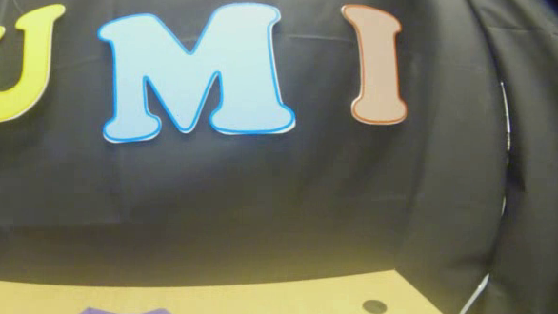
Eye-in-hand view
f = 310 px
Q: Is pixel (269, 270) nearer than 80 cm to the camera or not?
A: yes
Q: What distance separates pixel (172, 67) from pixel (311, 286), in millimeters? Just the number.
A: 553
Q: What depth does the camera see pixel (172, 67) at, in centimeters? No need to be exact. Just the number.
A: 49
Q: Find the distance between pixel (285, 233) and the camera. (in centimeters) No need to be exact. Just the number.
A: 58
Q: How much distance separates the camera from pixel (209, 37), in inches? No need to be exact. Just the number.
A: 20
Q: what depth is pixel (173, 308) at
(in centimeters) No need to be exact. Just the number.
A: 46
